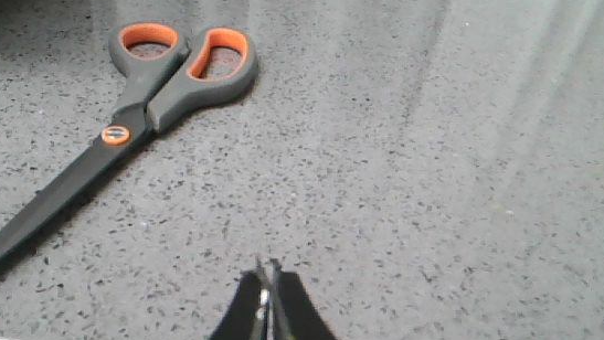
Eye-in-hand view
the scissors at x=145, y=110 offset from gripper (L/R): 6 cm left
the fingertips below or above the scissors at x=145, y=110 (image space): below
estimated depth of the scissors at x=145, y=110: 25 cm
